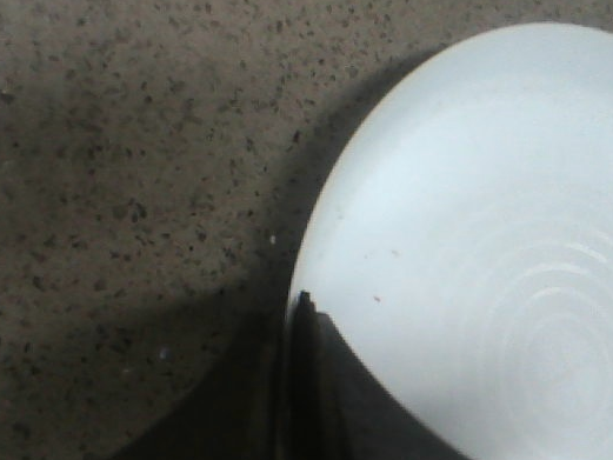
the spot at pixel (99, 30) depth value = 13.9 centimetres
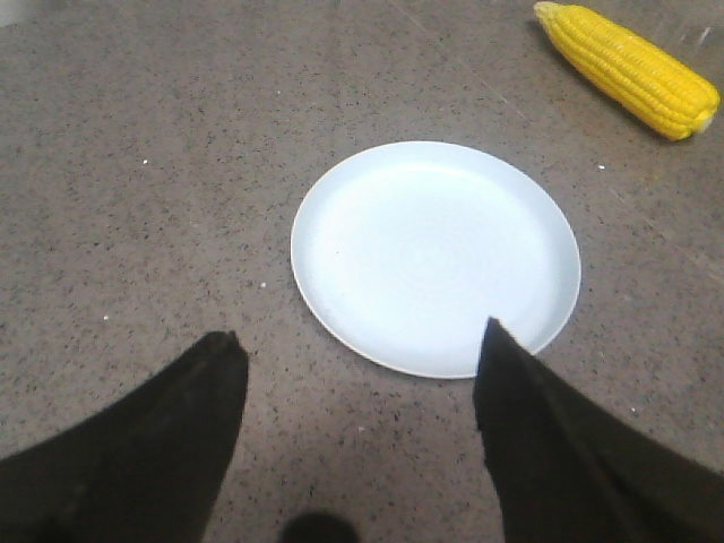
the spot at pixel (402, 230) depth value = 37.6 centimetres
